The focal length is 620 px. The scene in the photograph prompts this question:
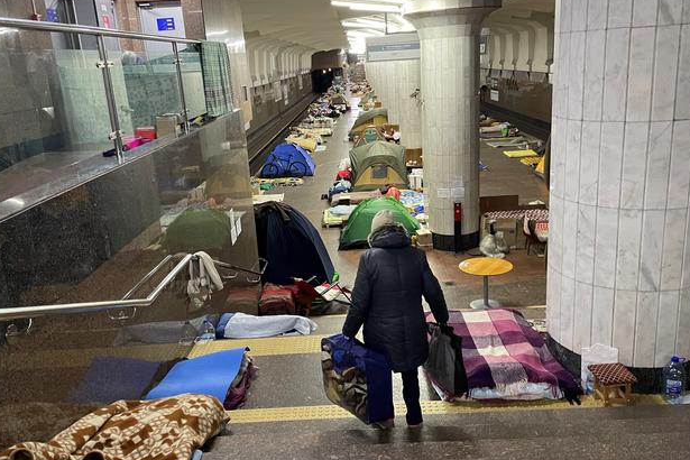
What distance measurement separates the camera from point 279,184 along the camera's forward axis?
19.3 m

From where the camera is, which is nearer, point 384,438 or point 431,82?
point 384,438

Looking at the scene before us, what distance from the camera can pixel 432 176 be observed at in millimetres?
11941

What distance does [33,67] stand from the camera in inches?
172

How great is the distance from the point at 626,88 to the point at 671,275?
4.69 feet

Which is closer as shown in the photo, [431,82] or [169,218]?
[169,218]

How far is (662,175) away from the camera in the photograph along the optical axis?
437 centimetres

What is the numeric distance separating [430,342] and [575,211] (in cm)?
153

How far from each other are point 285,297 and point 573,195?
16.9ft

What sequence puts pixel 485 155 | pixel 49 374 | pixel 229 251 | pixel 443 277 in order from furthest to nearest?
pixel 485 155, pixel 443 277, pixel 229 251, pixel 49 374

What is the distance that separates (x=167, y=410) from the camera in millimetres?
4038

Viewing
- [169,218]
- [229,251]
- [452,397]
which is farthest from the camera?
[229,251]

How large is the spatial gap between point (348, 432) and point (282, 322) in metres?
3.33

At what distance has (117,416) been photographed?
3.98m

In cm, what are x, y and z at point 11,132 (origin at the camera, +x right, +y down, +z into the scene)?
(-227, -66, 423)

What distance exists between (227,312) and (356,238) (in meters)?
5.00

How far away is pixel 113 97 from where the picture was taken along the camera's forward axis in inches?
196

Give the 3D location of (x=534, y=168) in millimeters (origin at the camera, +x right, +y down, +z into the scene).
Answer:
(5459, -1759, 17813)

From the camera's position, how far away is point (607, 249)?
4.67 m

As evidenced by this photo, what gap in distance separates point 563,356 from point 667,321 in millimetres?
872

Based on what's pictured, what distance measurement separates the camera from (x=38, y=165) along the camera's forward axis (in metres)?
4.37

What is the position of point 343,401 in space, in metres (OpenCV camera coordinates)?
(-0.01, 1.15, 4.17)

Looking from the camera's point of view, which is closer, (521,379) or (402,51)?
(521,379)
